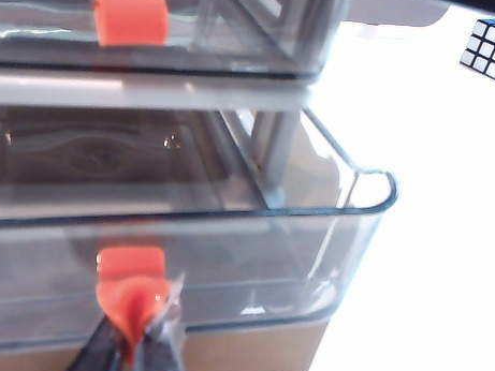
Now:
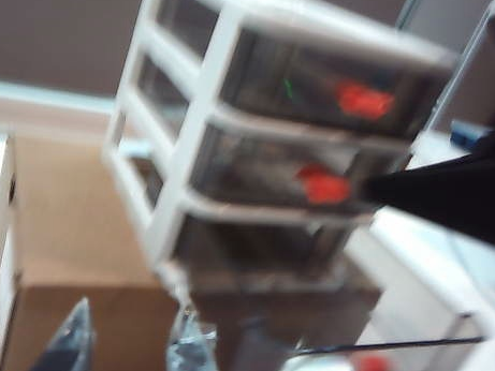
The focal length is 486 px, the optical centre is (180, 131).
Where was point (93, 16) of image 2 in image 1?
out of view
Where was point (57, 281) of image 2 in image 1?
out of view
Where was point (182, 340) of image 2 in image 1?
on the gripper
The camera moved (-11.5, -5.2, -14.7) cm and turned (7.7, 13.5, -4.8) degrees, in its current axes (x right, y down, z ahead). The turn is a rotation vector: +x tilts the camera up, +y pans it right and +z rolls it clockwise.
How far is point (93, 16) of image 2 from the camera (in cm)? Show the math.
Match in image 1: out of view, so can't triangulate
Depth ≈ 66.5 cm
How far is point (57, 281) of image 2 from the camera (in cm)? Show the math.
Match in image 1: out of view, so can't triangulate
Depth ≈ 25.5 cm
